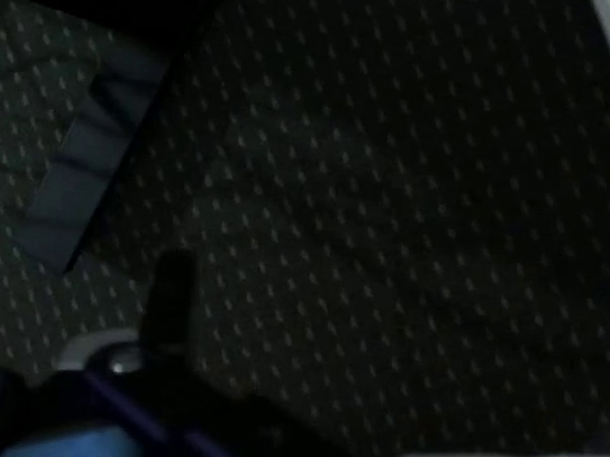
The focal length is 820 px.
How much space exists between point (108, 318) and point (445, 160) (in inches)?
16.58

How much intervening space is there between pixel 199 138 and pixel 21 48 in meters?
0.238

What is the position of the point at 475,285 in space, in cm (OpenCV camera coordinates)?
(17.4, 5.8, 85.4)

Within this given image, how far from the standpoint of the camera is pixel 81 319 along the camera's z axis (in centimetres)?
95.5

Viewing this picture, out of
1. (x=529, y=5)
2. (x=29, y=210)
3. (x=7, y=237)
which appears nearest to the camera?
(x=529, y=5)

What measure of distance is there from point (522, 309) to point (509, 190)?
4.78 inches

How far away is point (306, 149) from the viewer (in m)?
0.878

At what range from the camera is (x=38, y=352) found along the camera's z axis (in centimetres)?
97.0

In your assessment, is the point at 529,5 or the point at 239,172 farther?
the point at 239,172

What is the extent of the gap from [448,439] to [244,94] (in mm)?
424

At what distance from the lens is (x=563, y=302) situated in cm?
83.6

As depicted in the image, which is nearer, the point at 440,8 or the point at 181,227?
the point at 440,8

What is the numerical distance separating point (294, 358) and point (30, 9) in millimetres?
497

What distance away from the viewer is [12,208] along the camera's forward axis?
0.955 m

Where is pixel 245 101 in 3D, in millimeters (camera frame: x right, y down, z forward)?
(-65, -138, 885)

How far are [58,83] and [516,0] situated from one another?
1.664 ft

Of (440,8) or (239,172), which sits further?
(239,172)

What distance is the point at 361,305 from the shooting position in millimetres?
883

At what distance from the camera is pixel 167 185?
91.4 cm

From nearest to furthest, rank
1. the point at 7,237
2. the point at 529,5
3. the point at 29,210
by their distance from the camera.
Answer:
the point at 529,5, the point at 29,210, the point at 7,237

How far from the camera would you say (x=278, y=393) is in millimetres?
915

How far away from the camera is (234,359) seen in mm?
921

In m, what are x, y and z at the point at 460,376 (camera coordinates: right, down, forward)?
(0.160, 0.153, 0.868)
